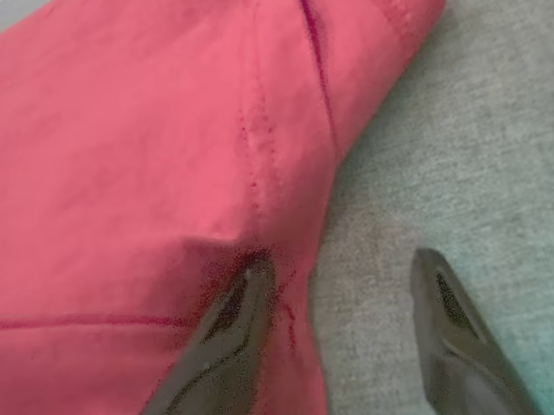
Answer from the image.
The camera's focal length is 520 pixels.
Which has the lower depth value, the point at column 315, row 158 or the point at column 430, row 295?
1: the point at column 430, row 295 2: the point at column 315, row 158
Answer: 1
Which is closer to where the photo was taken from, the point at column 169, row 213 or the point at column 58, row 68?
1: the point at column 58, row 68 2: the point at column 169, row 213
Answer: 2
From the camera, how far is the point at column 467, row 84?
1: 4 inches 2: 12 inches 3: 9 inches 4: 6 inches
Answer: 1
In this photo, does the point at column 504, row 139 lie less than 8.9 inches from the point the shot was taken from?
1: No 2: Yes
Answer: 2
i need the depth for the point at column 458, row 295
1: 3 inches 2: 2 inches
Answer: 1
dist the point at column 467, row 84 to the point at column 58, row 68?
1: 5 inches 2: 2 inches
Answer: 1
